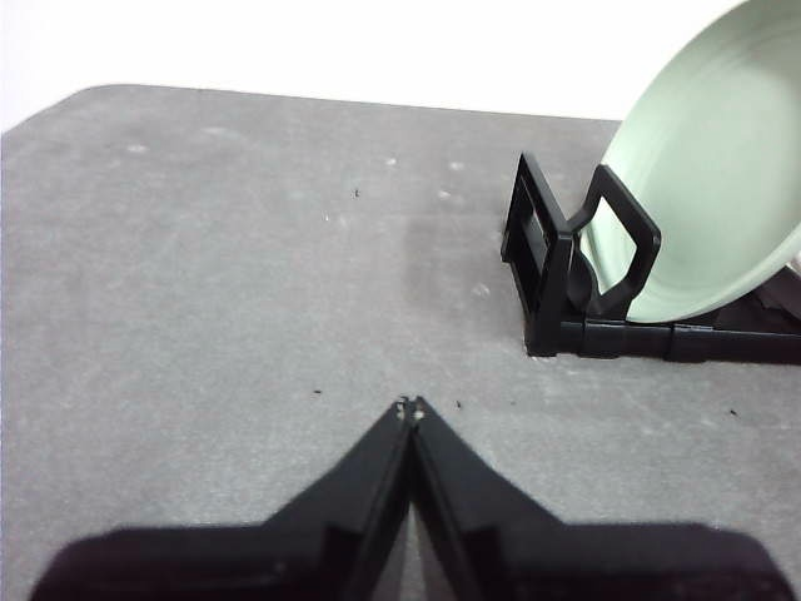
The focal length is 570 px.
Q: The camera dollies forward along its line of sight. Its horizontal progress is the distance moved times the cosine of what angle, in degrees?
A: 35
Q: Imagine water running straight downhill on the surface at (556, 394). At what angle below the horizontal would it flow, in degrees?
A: 0
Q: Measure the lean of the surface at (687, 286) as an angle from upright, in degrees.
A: 43
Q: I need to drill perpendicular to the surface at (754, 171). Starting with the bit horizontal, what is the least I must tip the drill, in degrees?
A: 23
